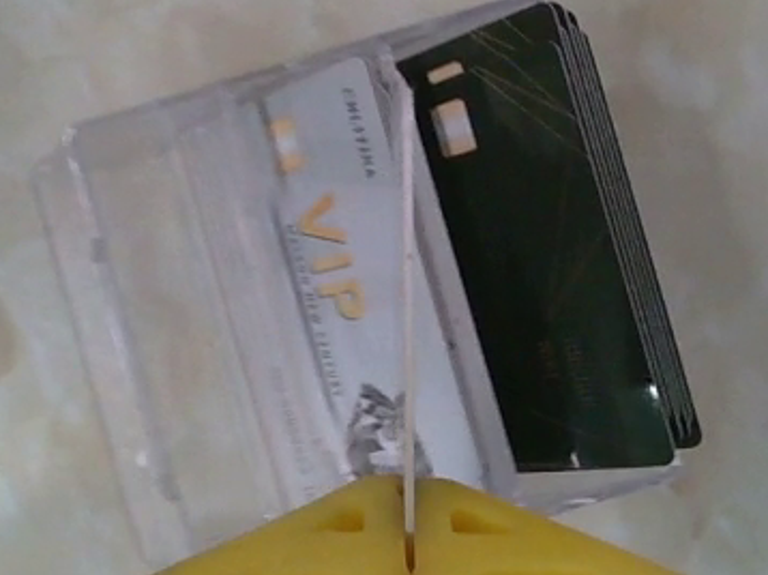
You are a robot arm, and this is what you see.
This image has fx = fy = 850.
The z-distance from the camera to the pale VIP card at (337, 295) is 18 centimetres.
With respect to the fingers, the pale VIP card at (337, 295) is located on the left.
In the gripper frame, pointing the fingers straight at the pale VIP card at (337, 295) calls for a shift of 1 centimetre to the left and 2 centimetres down.
